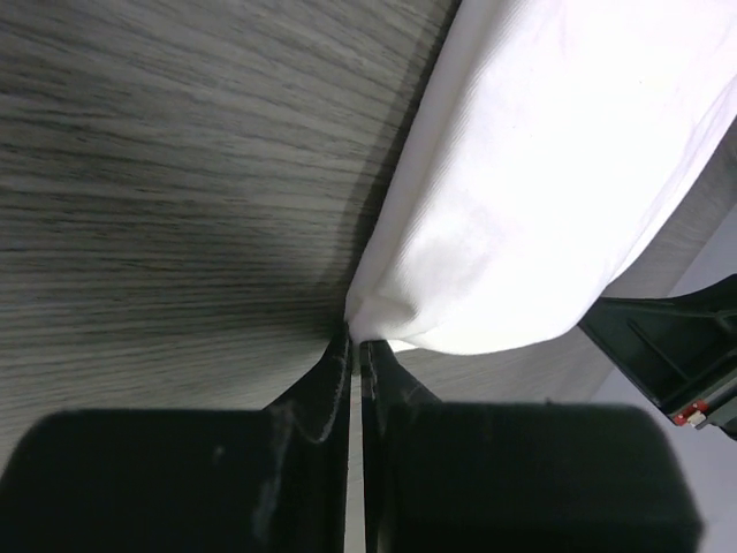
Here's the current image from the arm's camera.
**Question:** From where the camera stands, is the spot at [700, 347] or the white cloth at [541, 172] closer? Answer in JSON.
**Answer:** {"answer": "white cloth at [541, 172]"}

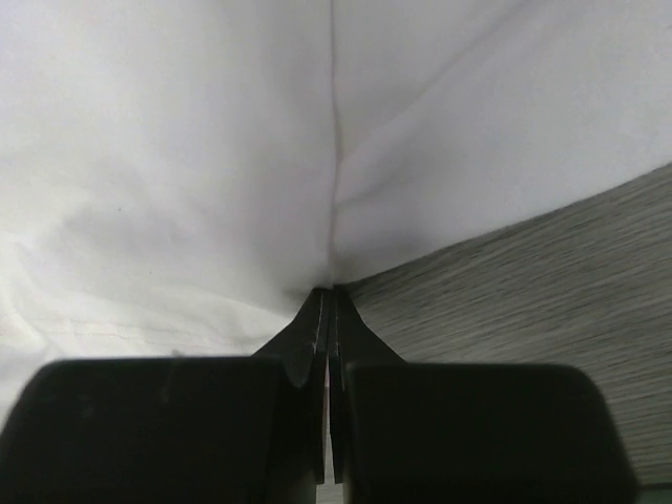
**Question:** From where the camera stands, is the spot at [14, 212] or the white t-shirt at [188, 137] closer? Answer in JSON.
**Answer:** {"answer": "white t-shirt at [188, 137]"}

